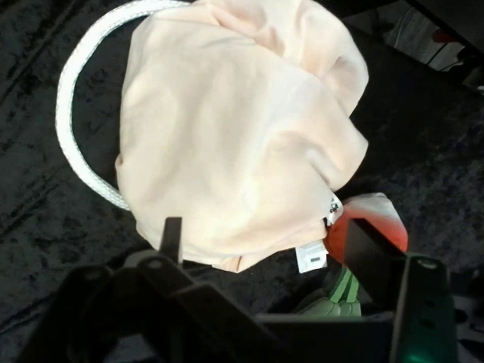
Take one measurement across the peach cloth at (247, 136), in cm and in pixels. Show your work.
Real size: about 22.1 cm
Edge pixels: (120, 135), (363, 137)
Size in the image = sqrt((363 - 120)^2 + (137 - 135)^2) = 243 px
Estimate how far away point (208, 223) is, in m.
0.30
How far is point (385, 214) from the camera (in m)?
0.35
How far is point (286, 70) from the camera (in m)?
0.28
